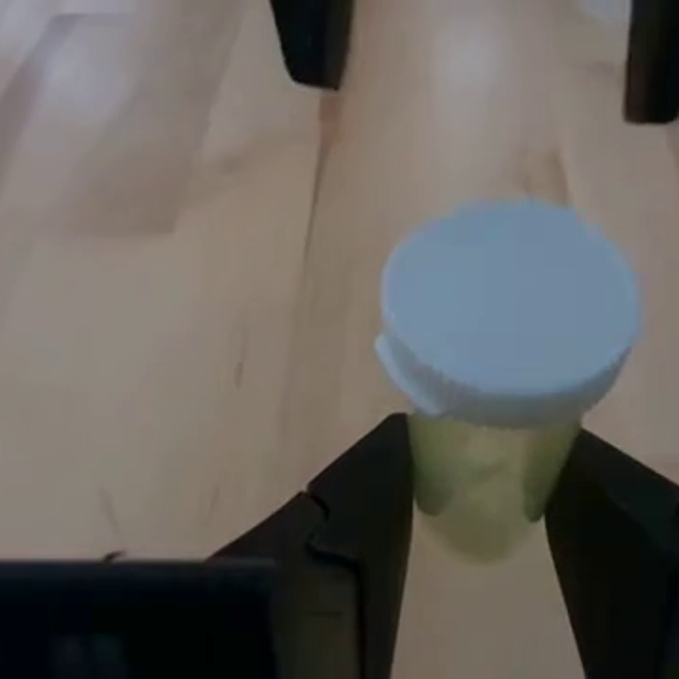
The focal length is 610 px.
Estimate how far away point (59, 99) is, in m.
0.258
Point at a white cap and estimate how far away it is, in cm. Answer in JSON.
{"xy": [510, 291], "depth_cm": 5.7}
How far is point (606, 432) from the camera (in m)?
0.165
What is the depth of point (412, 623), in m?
0.138
